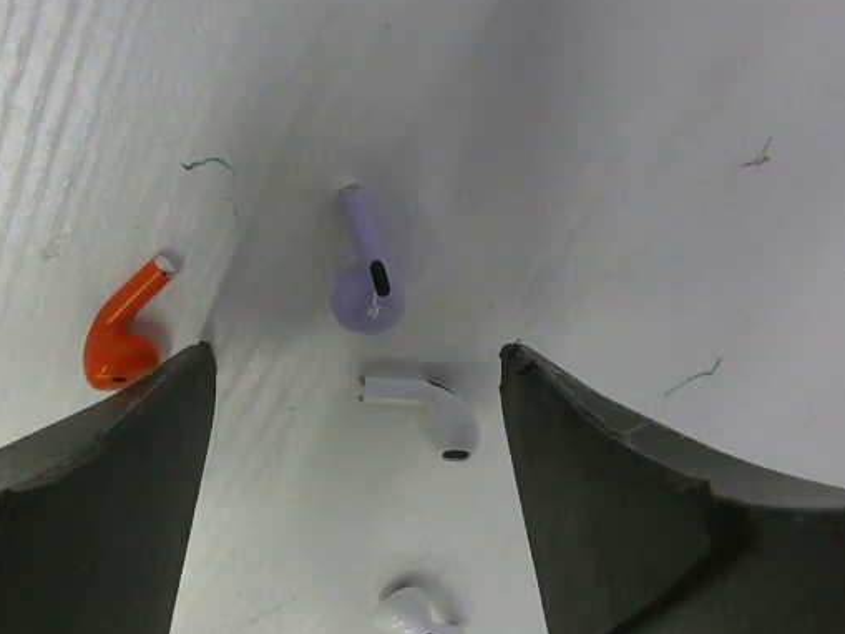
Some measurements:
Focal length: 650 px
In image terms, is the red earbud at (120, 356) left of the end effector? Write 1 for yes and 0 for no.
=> 1
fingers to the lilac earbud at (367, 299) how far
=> 0.017 meters, roughly.
